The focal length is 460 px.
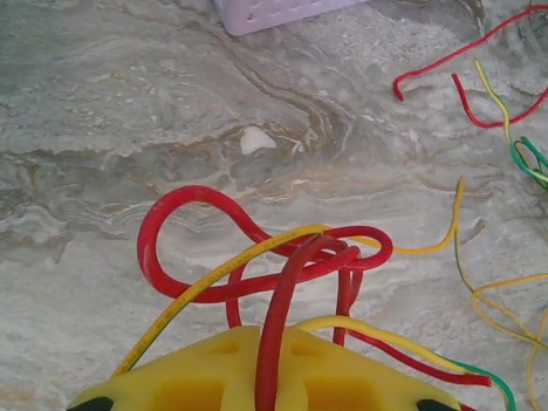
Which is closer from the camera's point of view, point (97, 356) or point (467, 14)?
point (97, 356)

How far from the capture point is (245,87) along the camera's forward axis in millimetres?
294

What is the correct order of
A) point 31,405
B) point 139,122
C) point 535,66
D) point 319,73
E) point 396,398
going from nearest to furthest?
point 396,398 < point 31,405 < point 139,122 < point 319,73 < point 535,66

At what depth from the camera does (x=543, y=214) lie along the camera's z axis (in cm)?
30.4

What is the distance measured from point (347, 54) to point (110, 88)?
15.8 cm

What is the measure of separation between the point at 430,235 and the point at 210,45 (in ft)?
0.612

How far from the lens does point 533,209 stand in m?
0.303

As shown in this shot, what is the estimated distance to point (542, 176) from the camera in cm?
29.4

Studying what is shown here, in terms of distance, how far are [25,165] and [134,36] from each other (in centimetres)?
10.6

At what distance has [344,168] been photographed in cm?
29.1

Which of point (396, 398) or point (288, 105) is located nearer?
point (396, 398)

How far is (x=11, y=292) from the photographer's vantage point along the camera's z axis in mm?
245

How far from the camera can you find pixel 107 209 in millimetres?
262

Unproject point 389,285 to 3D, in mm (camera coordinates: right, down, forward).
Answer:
(68, 47, 277)

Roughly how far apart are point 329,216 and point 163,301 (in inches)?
4.29

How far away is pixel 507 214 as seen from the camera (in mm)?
300

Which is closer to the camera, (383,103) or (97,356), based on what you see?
(97,356)

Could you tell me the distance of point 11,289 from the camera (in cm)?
24.5

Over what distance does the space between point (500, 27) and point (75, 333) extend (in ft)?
1.119

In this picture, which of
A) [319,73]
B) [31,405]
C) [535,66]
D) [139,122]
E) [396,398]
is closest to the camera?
[396,398]

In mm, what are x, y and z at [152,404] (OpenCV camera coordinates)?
(-17, 28, 66)

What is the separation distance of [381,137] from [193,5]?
15.4cm

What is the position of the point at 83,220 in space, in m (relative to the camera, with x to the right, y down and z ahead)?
(-0.109, 0.009, 0.259)
